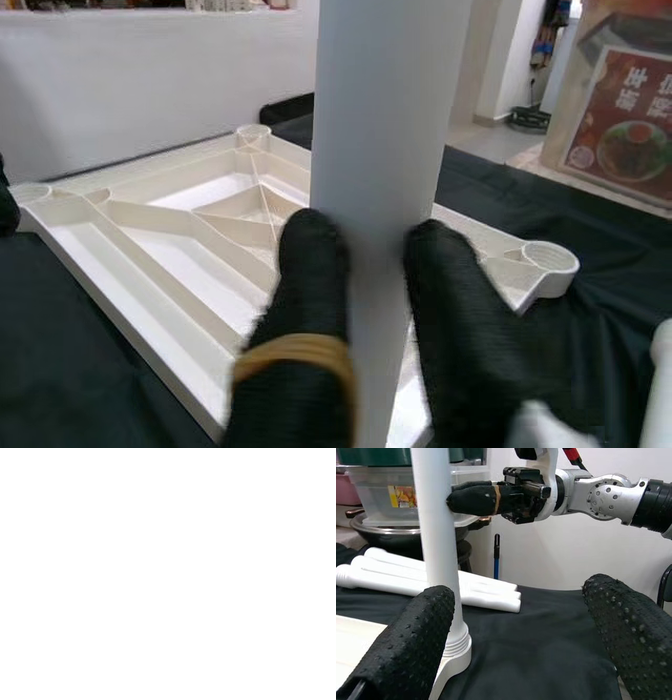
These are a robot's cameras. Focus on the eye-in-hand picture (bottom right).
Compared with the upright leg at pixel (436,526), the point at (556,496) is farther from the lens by 3.6 cm.
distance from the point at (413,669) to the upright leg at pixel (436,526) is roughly 17.6 cm
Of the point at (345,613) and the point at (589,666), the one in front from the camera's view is the point at (589,666).
